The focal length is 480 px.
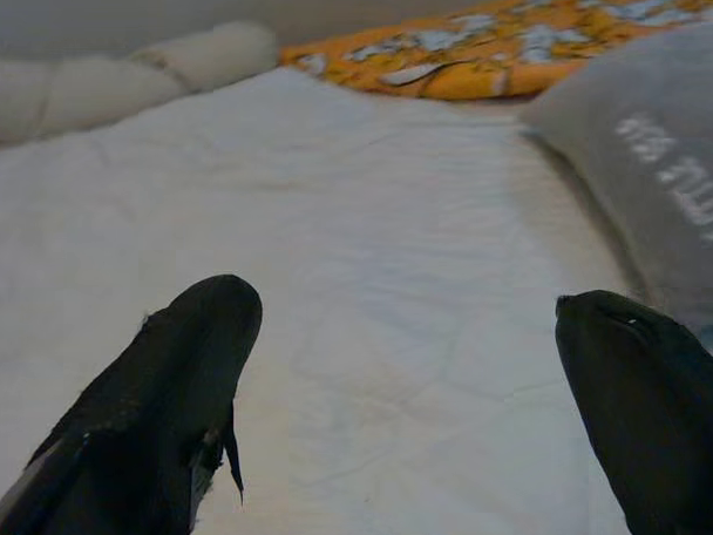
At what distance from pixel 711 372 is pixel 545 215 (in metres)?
0.450

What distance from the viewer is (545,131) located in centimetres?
57.4

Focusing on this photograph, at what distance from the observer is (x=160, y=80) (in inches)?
40.21

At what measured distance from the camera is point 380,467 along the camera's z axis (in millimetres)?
290

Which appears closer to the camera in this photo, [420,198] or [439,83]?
[420,198]

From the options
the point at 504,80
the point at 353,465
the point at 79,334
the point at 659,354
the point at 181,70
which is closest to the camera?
the point at 659,354

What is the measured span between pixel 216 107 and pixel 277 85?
0.147 meters

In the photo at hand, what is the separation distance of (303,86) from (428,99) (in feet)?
0.958

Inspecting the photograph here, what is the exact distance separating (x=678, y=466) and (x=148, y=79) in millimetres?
1143

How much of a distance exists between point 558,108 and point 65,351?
1.812 feet

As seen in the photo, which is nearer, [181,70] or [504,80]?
[504,80]

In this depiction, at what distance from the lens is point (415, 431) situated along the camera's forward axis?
0.307 m

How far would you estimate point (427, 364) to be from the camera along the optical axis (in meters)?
0.350

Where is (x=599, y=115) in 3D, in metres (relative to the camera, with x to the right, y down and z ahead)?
(0.234, -0.146, 0.454)

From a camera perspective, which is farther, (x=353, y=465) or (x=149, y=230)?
(x=149, y=230)

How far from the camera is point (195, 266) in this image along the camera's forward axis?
49.8cm

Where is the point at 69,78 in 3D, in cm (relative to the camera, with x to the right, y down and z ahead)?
(-56.2, -37.2, 95.0)

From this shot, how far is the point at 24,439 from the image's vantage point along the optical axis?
34.3 cm

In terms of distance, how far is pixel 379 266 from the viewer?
1.490 ft

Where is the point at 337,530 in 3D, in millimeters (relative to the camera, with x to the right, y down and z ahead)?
(-11, 145, 263)

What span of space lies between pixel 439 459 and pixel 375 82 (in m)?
0.746

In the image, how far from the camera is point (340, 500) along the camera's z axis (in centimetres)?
27.6

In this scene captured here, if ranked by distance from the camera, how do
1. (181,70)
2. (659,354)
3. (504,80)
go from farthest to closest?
(181,70) > (504,80) > (659,354)
